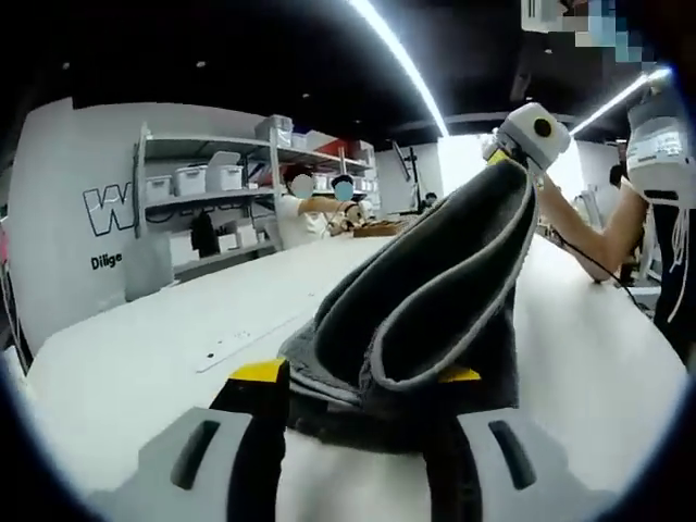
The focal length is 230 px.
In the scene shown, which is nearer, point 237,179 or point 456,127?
point 237,179

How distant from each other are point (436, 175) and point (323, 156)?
3.274 meters

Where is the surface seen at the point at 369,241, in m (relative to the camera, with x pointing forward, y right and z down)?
(1.065, 0.079, -0.089)

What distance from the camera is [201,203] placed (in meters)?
2.066

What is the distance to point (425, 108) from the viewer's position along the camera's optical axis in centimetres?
361.6

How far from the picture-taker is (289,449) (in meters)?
0.118

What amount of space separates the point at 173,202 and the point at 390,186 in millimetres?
4648

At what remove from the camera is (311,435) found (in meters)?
0.132

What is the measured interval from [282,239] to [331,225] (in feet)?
1.143

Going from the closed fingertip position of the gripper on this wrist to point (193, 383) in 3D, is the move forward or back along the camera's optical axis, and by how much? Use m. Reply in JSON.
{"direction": "forward", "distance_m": 0.057}

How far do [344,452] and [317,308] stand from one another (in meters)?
0.271

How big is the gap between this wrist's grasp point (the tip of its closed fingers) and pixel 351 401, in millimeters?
48

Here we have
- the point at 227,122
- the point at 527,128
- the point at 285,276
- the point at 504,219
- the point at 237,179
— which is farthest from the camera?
the point at 227,122

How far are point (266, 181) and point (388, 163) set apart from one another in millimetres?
3290

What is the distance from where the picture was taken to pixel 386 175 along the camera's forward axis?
5.204 meters

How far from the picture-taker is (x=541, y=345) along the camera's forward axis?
0.175 m

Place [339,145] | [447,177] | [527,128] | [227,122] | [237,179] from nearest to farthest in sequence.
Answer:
[527,128] < [237,179] < [227,122] < [339,145] < [447,177]

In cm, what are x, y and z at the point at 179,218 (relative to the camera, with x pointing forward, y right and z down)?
(194.1, -184.7, -46.2)

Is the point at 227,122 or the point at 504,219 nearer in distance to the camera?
the point at 504,219

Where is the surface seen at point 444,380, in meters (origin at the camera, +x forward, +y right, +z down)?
(0.081, 0.038, 0.049)

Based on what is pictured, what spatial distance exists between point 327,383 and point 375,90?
3.947 m

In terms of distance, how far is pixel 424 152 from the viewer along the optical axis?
5.224 metres

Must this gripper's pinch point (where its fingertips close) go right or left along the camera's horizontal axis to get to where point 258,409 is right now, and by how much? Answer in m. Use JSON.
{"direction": "left", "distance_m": 0.029}

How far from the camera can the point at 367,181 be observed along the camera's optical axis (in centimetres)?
451.1

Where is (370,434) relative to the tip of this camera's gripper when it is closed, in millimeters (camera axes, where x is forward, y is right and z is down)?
(4, 15, 71)

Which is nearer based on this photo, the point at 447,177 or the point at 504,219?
the point at 504,219

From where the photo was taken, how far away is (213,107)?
6.873ft
